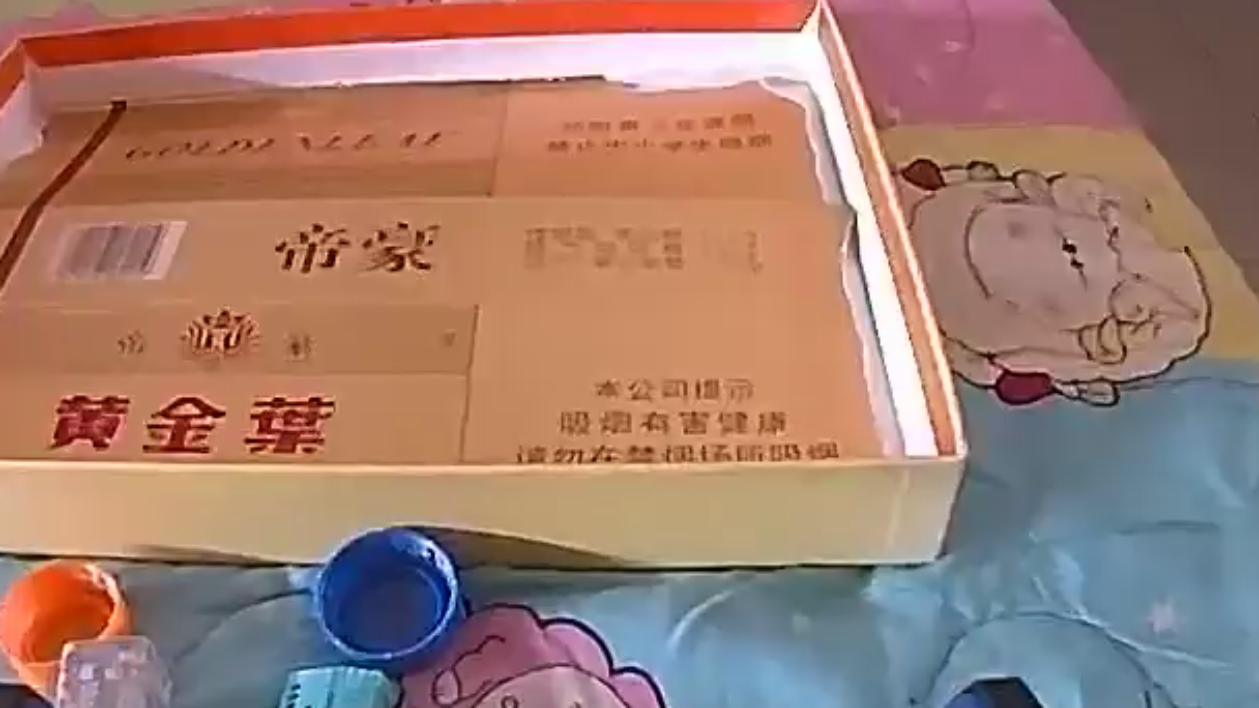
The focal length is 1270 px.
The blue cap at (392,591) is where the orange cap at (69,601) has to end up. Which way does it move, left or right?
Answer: right
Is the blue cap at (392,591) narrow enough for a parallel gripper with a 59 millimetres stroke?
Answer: yep
